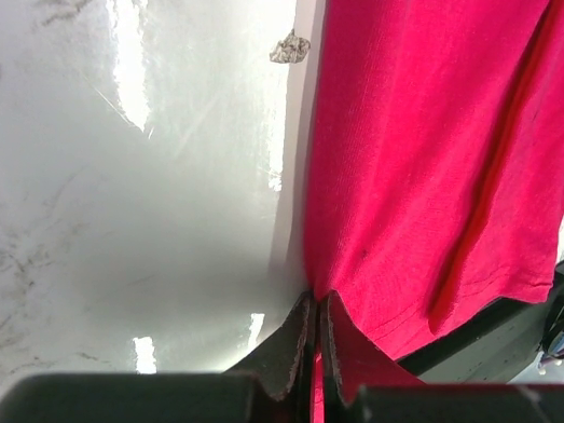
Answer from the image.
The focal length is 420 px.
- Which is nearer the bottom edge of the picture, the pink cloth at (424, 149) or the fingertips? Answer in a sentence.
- The fingertips are nearer the bottom of the picture than the pink cloth at (424, 149).
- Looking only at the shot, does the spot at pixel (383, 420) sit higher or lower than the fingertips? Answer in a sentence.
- The spot at pixel (383, 420) is lower in the shot.
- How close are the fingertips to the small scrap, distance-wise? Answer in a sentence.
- The Euclidean distance from the gripper fingertips to the small scrap is 3.3 inches.
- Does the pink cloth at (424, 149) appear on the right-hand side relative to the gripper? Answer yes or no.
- Yes
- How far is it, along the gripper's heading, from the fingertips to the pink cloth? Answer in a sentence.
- Along the tool axis, the pink cloth sits beyond the tool tip by 1.5 inches.
